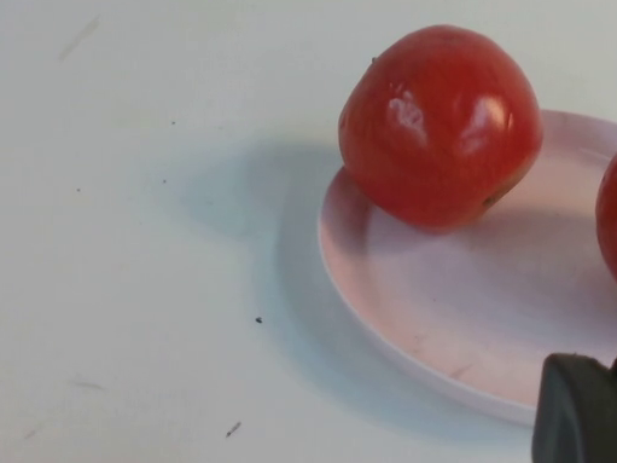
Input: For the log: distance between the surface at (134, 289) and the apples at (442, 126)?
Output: Somewhere around 14.1cm.
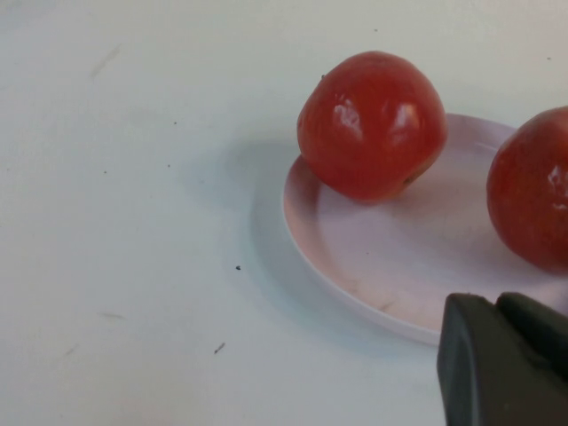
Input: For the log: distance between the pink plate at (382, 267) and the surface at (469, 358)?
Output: Somewhere around 20.2cm.
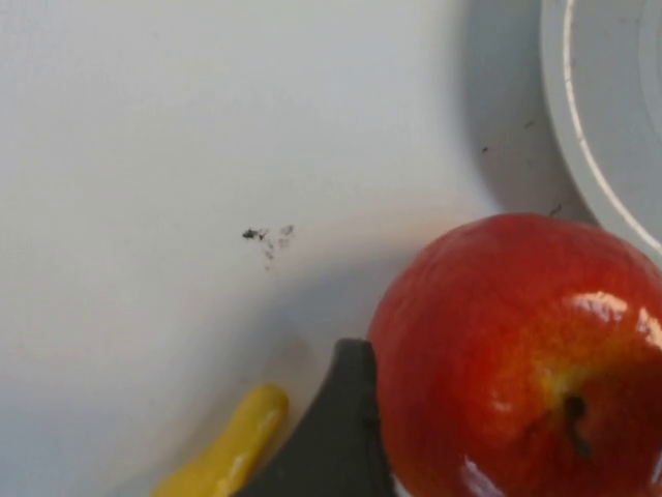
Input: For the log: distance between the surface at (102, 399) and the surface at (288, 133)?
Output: Somewhere around 10.6cm.
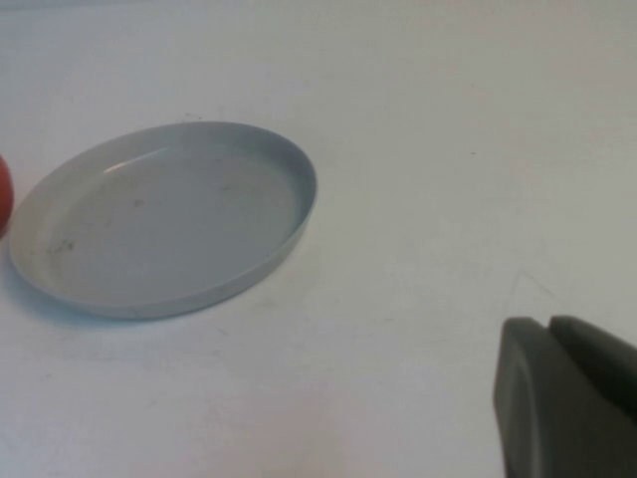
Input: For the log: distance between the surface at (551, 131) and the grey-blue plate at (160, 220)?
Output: Somewhere around 26.4cm.
